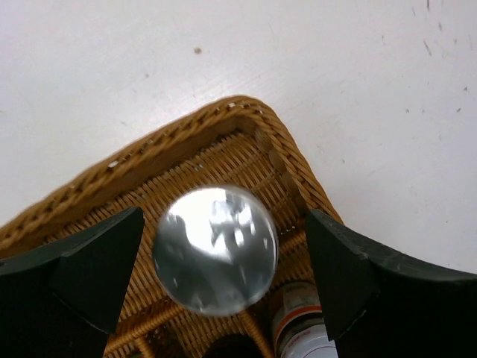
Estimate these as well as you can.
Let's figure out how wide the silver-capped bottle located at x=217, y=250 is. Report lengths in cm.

About 5.8 centimetres.

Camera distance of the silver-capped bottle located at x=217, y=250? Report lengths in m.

Somewhere near 0.132 metres.

